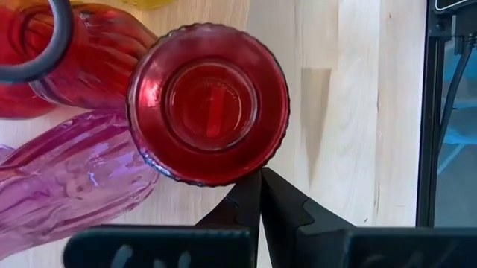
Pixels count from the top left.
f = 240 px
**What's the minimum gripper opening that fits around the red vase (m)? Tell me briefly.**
I'd estimate 0.061 meters.

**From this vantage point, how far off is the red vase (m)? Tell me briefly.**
Depth: 0.089 meters.

